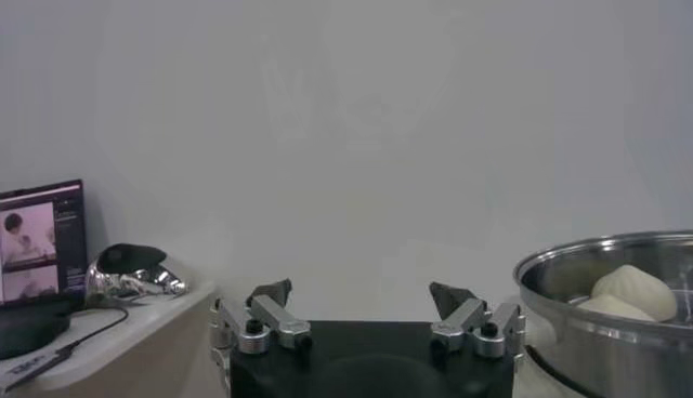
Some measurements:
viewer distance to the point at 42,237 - 73.2 centimeters.
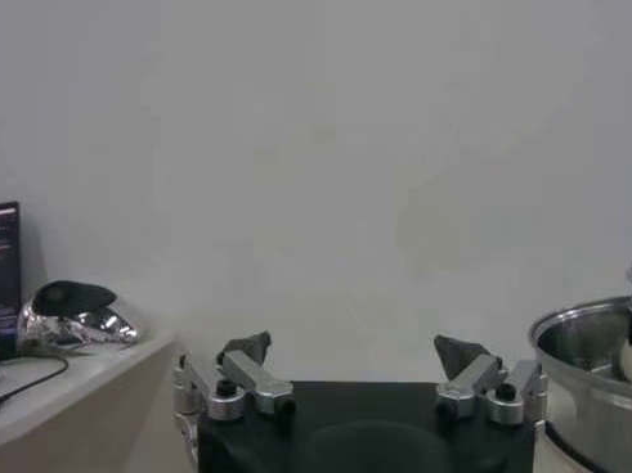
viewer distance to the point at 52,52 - 74.9 centimeters.
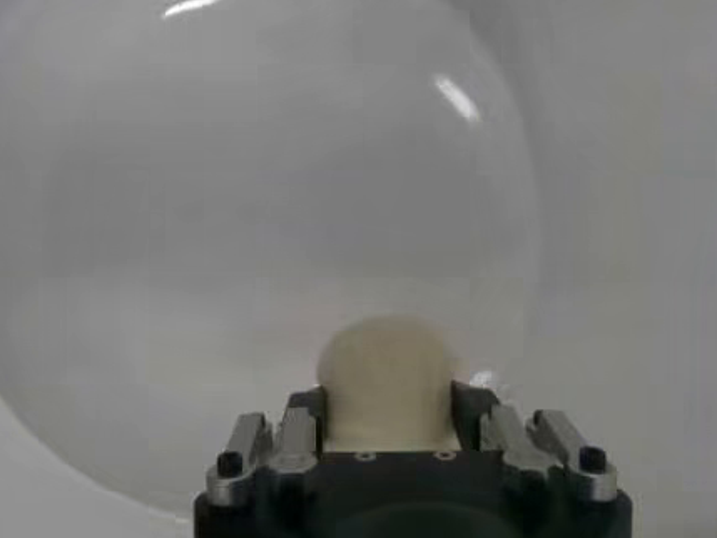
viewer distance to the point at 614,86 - 36.0 centimeters.
